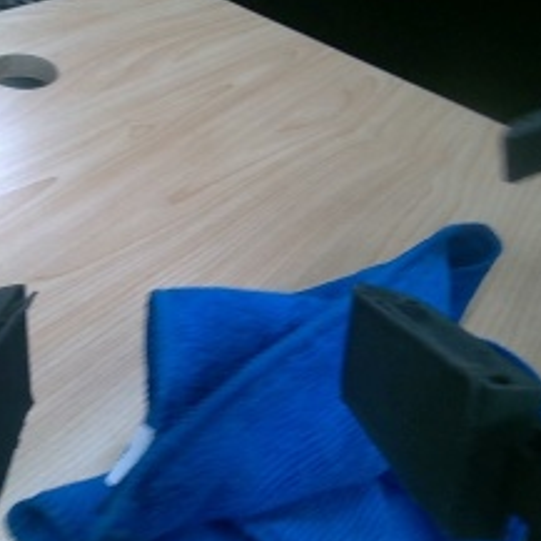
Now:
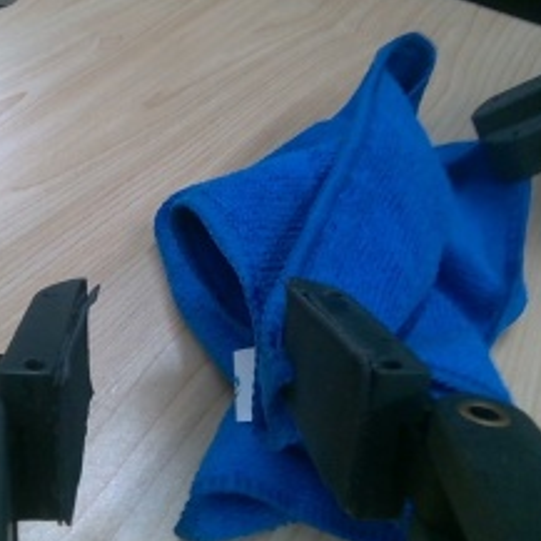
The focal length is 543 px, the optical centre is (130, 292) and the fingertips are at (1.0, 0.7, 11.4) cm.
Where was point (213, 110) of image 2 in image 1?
[233, 211]
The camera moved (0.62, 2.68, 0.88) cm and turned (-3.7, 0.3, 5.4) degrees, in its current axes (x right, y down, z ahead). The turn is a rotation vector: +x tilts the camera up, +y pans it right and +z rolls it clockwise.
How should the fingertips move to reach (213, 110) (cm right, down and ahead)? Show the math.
Match in image 1: (233, 211)
Lens distortion: small
With the camera's turn undone = (233, 211) rotated by (3.7, -0.3, -5.4) degrees = (221, 166)
Shift in y = 166 - 110 = 56 px
Pixels from centre = 166 - 292 = -126 px
Depth = (focal length · move down - pixels from centre · move ahead) / shift = (543 · 2.68 - (-126) · 0.88) / 56 = (1455.24 - (-110.88)) / 56 = 1566.12 / 56 = 28.0 cm
Right of the camera = (x - centre x) · depth / focal length = (213 - 130) · 28.0 / 543 = 4.3 cm
Down from the camera = (y - centre y) · depth / focal length = (110 - 292) · 28.0 / 543 = -9.4 cm
Offset = (right, down, depth) - fingertips = (4.3, -9.4, 28.0) - (1.0, 0.7, 11.4) = (3.3, -10.1, 16.6) cm
Between the fingers? no
